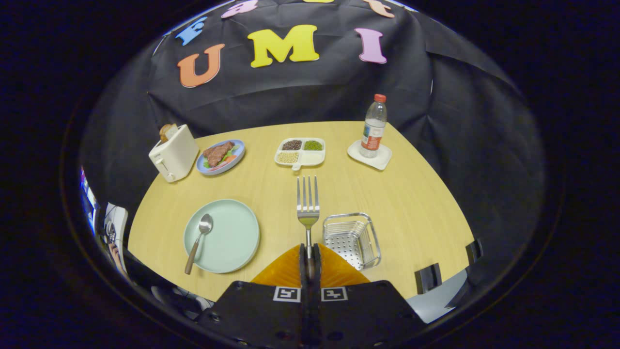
the spot at (351, 159) depth value (inches):
19.0
closest to lens, the spot at (275, 134) or the spoon at (205, 224):
spoon at (205, 224)
the wooden table at (411, 208) depth (from camera) (inches):
12.9
distance from the white coaster at (381, 159) to the pale green plate at (227, 242) (inches):
19.5
the white coaster at (381, 159)/the spot at (365, 261) farther from lens:
white coaster at (381, 159)
the pale green plate at (227, 242) camera range (inches):
10.7
the spot at (278, 203) z distance from camera (inches):
14.3
